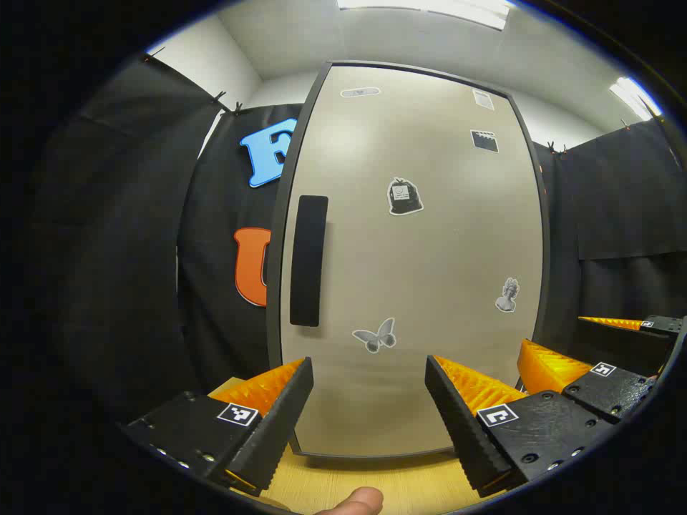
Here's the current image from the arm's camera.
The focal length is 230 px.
Q: Work out how far the spot at (204, 314) is from the camera's viewpoint. I need it in millimeters.
A: Roughly 691 millimeters.
Q: Depth to the spot at (501, 374), please. I need it in millimeters.
A: Roughly 229 millimeters.
Q: What's the camera's distance to the spot at (355, 242) (millimeters)?
A: Roughly 249 millimeters.
Q: Is the gap between the camera and the spot at (261, 115) smaller than 300 millimeters?
A: No.
Q: Which is further off, the spot at (315, 244) or the spot at (200, 185)?
A: The spot at (200, 185).
Q: From the spot at (355, 242), how far is the spot at (204, 314) (millimeters)?
A: Roughly 725 millimeters.
